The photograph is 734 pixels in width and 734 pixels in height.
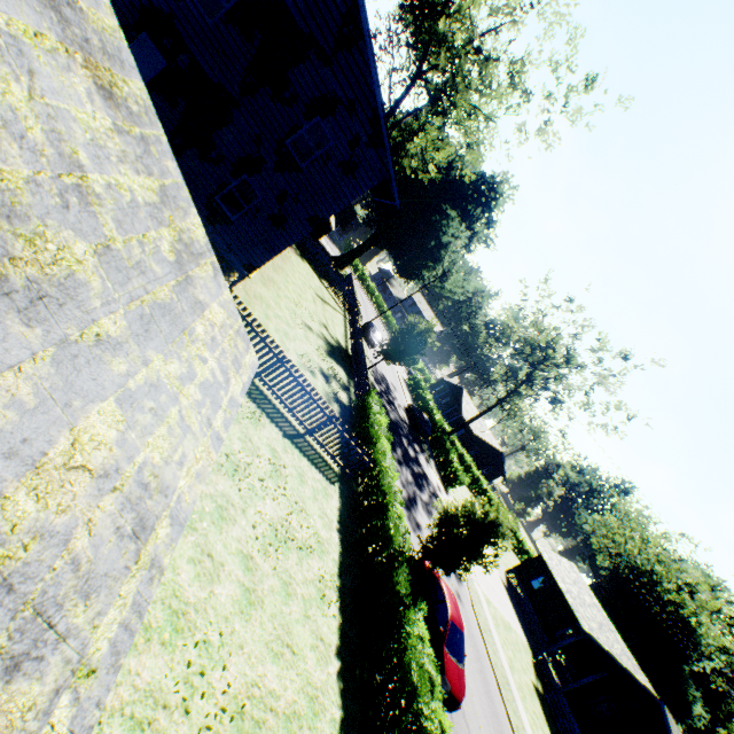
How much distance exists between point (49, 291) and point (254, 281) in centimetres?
1901

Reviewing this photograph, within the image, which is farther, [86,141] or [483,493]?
[483,493]

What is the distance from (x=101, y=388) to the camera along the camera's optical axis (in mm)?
1832

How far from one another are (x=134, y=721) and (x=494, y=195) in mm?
61026

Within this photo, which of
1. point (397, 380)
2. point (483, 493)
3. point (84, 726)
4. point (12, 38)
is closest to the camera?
point (84, 726)

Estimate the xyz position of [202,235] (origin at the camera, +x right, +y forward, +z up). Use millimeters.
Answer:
(-1597, 3561, 1274)

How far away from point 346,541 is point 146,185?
1303cm

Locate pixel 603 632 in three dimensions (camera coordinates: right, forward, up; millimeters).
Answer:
(21457, 33250, -24054)

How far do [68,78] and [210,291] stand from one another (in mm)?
1635

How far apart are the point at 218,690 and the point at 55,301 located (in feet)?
25.3

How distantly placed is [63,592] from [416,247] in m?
52.8

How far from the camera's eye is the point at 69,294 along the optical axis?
178 cm

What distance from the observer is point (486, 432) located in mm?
61781

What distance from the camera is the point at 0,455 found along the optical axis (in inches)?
51.1

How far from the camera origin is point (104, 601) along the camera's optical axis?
5.12ft

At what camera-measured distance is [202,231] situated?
3590 millimetres

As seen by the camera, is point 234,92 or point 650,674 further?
point 650,674

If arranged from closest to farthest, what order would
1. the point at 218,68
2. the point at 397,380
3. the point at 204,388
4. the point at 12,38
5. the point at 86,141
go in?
the point at 12,38 < the point at 86,141 < the point at 204,388 < the point at 218,68 < the point at 397,380

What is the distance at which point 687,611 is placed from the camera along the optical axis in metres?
45.2

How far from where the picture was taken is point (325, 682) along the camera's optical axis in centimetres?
870

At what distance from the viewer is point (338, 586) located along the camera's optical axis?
1130cm

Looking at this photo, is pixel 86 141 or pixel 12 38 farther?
pixel 86 141

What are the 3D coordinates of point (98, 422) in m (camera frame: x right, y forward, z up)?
(-1.29, 1.76, -0.27)
